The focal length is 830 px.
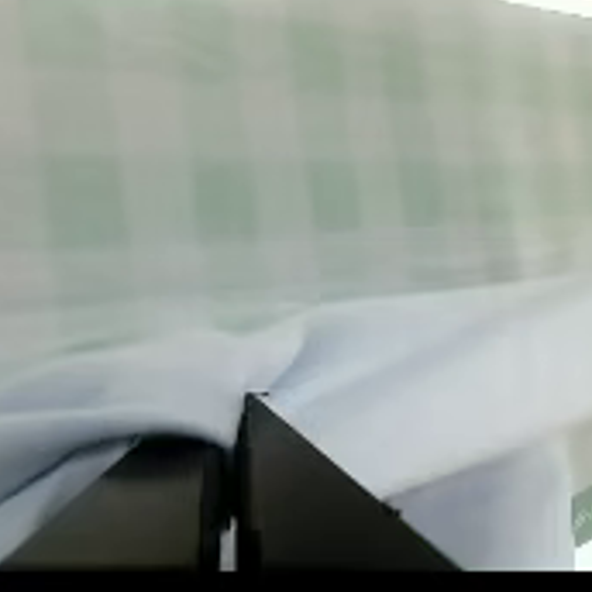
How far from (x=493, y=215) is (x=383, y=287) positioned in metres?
0.13

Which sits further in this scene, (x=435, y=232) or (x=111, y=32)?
(x=435, y=232)

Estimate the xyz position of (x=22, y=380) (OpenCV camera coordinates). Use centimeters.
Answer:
(-10.7, 3.3, 31.6)

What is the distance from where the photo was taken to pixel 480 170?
0.55 metres

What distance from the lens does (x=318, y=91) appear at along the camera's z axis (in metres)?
0.46

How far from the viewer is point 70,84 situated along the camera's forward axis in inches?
13.80

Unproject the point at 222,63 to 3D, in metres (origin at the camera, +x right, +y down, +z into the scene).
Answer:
(-0.037, -0.116, 0.410)

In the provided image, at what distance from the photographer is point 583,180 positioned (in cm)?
64.7

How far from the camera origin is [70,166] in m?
0.35

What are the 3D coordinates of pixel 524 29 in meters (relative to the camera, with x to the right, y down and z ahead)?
(0.165, -0.194, 0.611)

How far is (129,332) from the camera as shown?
35.7cm

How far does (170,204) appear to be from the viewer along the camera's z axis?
380 millimetres

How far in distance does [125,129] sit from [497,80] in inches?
12.20

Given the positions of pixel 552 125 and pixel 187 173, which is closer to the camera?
pixel 187 173

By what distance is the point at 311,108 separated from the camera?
1.478ft

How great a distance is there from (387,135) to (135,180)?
0.594 feet

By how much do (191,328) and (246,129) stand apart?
0.11 metres

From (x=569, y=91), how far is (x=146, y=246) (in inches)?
16.30

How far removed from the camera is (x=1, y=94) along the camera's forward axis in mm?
328

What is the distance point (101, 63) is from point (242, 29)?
91 millimetres

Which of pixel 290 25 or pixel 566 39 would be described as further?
pixel 566 39
